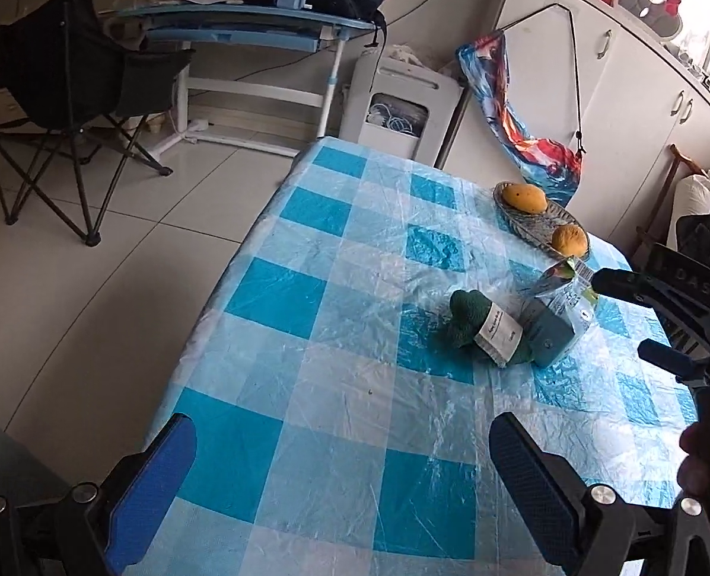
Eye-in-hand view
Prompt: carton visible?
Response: Yes.

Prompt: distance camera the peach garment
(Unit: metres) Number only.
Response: No peach garment in this image.

